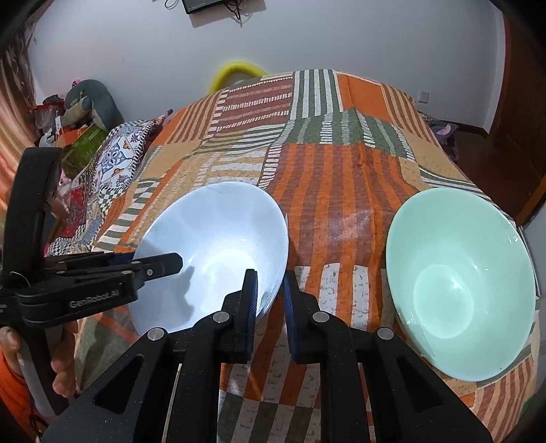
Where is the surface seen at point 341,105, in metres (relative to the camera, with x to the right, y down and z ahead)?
(0.142, -0.233, 0.341)

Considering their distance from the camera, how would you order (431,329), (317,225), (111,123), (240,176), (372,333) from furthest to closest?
(111,123)
(240,176)
(317,225)
(431,329)
(372,333)

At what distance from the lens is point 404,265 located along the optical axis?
122mm

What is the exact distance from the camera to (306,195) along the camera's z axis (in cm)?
20.6

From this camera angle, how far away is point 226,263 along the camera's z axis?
0.180 meters

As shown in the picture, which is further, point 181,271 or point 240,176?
point 240,176

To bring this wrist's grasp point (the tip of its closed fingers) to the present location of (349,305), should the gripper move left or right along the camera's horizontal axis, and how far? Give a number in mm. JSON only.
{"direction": "right", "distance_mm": 55}

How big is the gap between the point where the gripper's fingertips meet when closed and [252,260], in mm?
43

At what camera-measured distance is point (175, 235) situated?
18.5 cm

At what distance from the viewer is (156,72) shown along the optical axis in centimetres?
92.9

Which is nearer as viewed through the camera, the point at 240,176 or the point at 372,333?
the point at 372,333

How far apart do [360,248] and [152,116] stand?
1.581 m

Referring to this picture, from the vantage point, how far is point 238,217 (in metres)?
0.177

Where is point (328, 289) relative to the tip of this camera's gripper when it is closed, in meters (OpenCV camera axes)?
(0.041, 0.008, 0.009)

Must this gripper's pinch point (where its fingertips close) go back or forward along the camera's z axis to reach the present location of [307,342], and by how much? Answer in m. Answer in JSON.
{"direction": "back", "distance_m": 0.061}

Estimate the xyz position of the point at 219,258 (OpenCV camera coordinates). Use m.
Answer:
(-0.043, 0.029, 0.184)

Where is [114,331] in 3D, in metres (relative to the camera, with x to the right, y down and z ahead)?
(-0.173, 0.119, 0.170)

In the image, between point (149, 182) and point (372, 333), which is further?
point (149, 182)

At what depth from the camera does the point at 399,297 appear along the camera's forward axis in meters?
0.091

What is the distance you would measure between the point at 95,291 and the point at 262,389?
0.119 metres

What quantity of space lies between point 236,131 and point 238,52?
3.104 ft

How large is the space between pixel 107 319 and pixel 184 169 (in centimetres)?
25.5

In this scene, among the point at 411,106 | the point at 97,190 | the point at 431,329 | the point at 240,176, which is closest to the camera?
the point at 431,329

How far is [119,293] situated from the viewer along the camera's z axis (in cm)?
9.6

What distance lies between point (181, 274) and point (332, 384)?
16.5 cm

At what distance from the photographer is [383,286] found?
0.440 ft

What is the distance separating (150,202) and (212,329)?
0.950 ft
